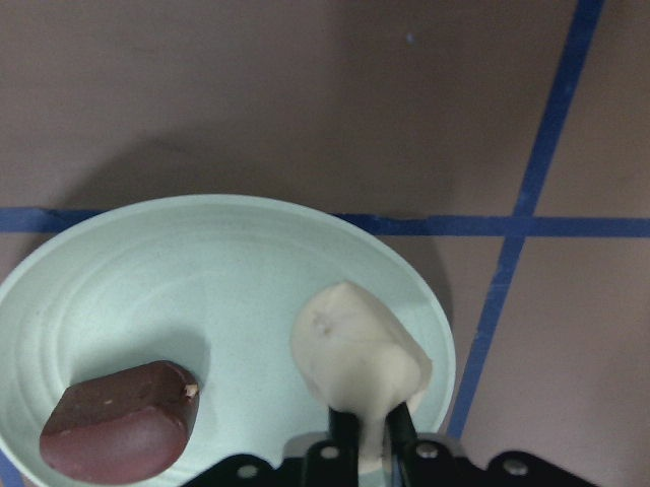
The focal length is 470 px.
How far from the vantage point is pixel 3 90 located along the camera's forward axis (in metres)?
0.17

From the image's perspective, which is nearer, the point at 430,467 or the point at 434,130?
the point at 430,467

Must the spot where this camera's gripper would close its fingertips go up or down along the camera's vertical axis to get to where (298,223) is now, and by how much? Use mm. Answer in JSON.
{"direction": "up", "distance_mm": 66}

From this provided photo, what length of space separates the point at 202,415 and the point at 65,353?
0.251 ft

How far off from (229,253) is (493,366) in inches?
6.41

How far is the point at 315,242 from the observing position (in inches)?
8.08

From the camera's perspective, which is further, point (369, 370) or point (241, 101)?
point (241, 101)

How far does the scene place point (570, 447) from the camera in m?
0.31

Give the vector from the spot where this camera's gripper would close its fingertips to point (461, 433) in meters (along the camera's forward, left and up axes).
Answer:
(0.129, -0.070, -0.058)

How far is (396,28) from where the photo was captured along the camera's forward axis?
7.03 inches

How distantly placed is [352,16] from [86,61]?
3.92 inches

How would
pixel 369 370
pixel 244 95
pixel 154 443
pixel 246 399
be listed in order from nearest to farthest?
pixel 369 370
pixel 244 95
pixel 154 443
pixel 246 399

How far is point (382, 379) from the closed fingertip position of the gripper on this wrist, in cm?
2.4

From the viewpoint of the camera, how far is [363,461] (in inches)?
5.56

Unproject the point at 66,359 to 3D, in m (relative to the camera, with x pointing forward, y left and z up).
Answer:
(0.228, 0.126, -0.055)

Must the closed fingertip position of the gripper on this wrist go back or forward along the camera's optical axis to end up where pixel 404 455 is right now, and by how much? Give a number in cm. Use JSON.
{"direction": "back", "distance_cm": 4.7}

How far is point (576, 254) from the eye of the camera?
0.24 meters

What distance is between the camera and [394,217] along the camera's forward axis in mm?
217

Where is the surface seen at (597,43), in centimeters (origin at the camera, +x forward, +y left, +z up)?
(18.9, -10.9, 8.2)

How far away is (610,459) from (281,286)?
26.7cm

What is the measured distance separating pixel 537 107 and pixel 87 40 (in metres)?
0.18

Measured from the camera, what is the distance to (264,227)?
7.99 inches

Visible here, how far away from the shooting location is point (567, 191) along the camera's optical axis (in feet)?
0.72

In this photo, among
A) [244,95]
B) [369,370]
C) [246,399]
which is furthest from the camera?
[246,399]

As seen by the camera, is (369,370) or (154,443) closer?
(369,370)

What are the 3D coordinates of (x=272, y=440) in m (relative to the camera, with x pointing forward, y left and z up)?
(0.268, 0.031, -0.111)

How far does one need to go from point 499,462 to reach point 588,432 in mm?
245
